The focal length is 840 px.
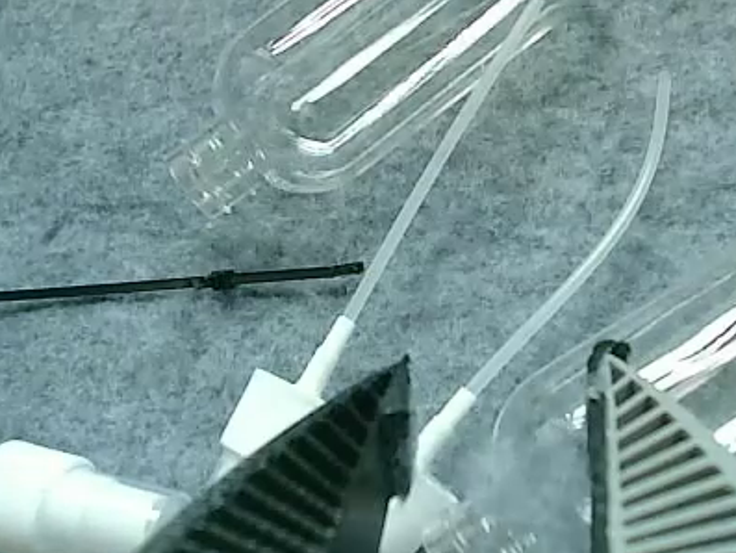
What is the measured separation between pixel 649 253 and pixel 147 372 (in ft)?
0.38

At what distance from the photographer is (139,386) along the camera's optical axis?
19.7 cm

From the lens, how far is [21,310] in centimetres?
21.4

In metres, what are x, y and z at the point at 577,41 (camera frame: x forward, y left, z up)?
(0.203, -0.052, 0.058)

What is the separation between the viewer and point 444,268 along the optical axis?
0.19 m

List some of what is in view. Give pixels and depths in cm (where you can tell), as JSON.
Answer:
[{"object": "spray tops", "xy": [43, 496], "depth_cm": 17.1}, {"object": "tie", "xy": [145, 284]}]

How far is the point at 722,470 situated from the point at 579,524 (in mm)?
64

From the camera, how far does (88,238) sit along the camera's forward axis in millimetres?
218

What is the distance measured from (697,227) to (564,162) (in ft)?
0.11

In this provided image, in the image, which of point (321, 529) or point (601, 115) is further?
point (601, 115)

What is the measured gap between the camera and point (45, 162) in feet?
0.76

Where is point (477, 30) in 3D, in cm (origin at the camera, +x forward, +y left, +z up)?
(21.2, -2.8, 6.3)

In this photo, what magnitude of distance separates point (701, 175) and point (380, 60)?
8.6 cm

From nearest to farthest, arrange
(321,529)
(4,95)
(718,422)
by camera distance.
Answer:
1. (321,529)
2. (718,422)
3. (4,95)

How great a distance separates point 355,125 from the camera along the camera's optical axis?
0.688 feet

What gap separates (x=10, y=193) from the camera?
0.754 feet

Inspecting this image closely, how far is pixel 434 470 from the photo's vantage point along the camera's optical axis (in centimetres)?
17.0

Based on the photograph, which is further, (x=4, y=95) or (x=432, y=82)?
(x=4, y=95)
